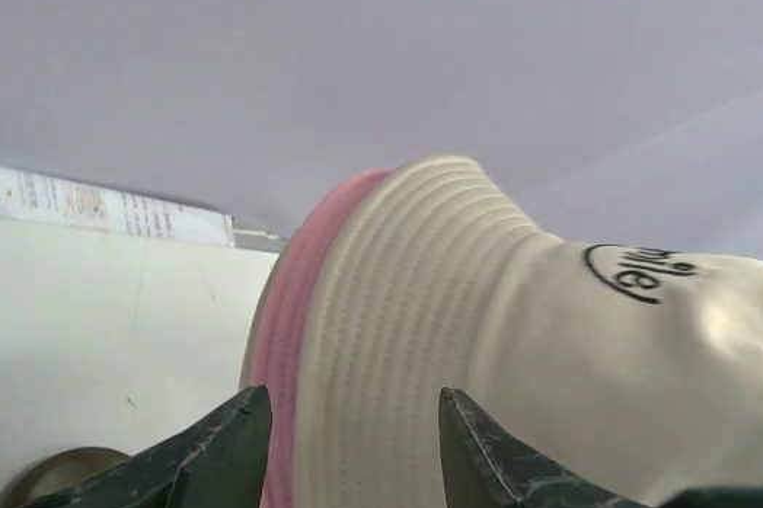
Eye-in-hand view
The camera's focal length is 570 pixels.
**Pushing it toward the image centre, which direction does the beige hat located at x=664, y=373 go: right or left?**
Left

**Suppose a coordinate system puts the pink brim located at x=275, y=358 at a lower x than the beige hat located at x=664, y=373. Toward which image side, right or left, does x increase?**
Right

